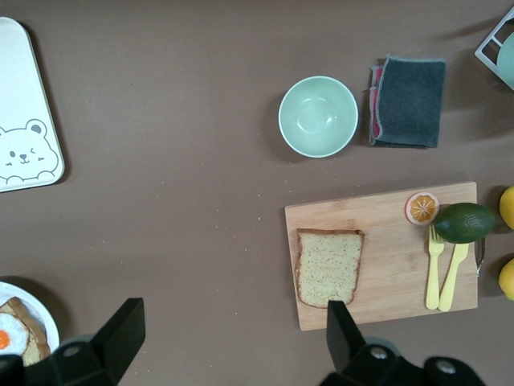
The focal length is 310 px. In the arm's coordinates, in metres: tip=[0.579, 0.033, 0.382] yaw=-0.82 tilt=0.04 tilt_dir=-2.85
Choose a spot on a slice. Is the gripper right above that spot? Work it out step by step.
Slice: pixel (329, 253)
Where the gripper would land: (254, 194)
Offset right in the picture ≈ 0.127 m
Offset up in the picture ≈ -0.100 m
Picture right, in the arm's axes = (cos(yaw), sin(yaw)) = (cos(-0.82), sin(-0.82)) = (0.682, -0.731)
Picture up, in the arm's axes = (-sin(yaw), cos(yaw)) = (0.731, 0.682)
Move = offset right * picture right + offset up * picture up = 0.127 * (0.682, -0.731) + (-0.100) * (0.731, 0.682) = (0.014, -0.161) m
Target = tip + move = (0.579, 0.033) + (0.014, -0.161) = (0.593, -0.128) m
Distance to move = sqrt(0.014^2 + (-0.161)^2) = 0.162 m
Lined up (within 0.02 m)? 0.162 >= 0.02, so no
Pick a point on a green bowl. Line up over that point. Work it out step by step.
Green bowl: pixel (318, 112)
Where the gripper would land: (254, 194)
Offset right in the picture ≈ 0.106 m
Offset up in the picture ≈ 0.135 m
Picture right, in the arm's axes = (cos(yaw), sin(yaw)) = (cos(-0.82), sin(-0.82)) = (0.682, -0.731)
Picture up, in the arm's axes = (-sin(yaw), cos(yaw)) = (0.731, 0.682)
Move = offset right * picture right + offset up * picture up = 0.106 * (0.682, -0.731) + 0.135 * (0.731, 0.682) = (0.171, 0.015) m
Target = tip + move = (0.579, 0.033) + (0.171, 0.015) = (0.750, 0.048) m
Distance to move = sqrt(0.171^2 + 0.015^2) = 0.172 m
Lined up before the move (within 0.02 m)? 0.172 >= 0.02, so no
